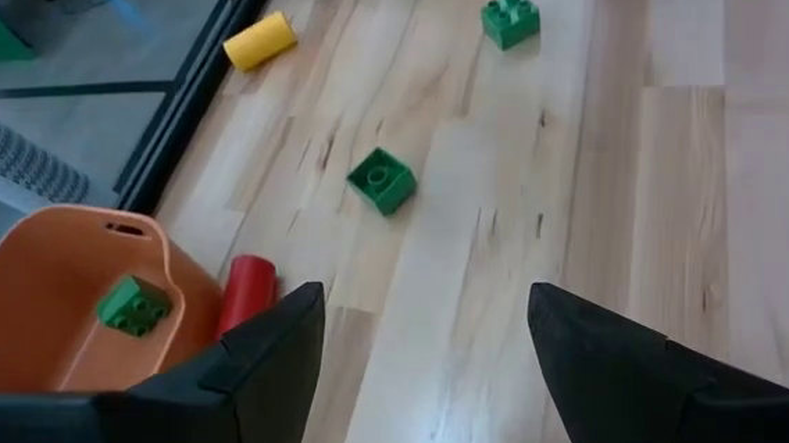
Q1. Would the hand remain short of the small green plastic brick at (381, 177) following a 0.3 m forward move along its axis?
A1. no

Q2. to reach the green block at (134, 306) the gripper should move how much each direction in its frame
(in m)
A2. 0.178 to the left, 0.092 down and 0.160 forward

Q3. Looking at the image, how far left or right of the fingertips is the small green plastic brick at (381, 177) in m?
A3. 0.017 to the left

